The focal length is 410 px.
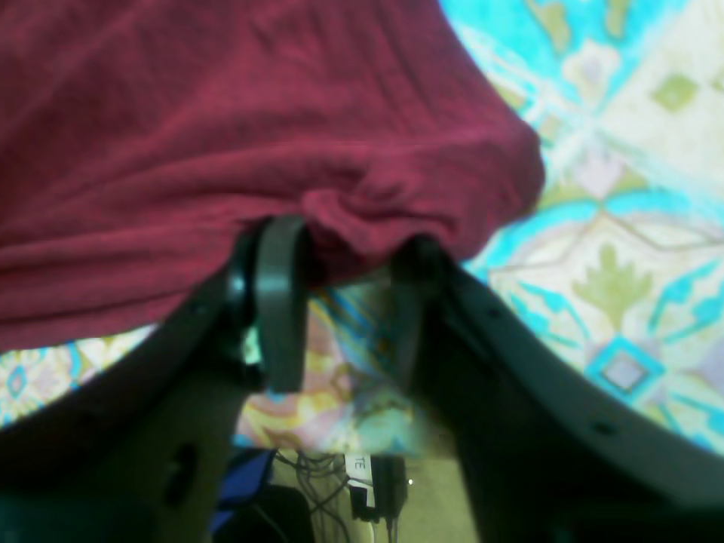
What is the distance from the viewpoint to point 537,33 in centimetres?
11.3

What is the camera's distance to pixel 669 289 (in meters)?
0.10

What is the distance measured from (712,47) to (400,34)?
75mm

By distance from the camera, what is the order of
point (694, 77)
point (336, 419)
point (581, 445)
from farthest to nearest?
1. point (336, 419)
2. point (694, 77)
3. point (581, 445)

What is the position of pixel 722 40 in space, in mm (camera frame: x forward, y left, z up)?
(100, -85, 54)

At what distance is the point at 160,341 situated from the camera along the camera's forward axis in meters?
0.07

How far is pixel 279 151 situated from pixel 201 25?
0.180ft

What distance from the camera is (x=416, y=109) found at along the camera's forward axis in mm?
113

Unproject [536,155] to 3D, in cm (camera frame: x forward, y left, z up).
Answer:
(11.1, -4.6, 3.0)

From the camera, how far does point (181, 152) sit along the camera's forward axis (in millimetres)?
138

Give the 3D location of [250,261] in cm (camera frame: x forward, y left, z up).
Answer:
(9.0, 2.5, 0.2)

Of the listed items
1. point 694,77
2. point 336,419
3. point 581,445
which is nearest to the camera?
point 581,445

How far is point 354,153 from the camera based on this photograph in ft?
0.38

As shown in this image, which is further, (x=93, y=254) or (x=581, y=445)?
(x=93, y=254)

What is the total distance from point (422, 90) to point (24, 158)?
163 mm

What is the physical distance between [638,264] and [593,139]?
34mm

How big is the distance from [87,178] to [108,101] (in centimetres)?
3.0

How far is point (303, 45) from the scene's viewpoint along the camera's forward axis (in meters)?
0.12

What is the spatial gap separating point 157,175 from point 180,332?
0.278 ft

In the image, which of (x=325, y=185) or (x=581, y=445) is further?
(x=325, y=185)

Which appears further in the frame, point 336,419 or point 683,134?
point 336,419

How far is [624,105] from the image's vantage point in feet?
0.35

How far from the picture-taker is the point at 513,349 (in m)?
0.07
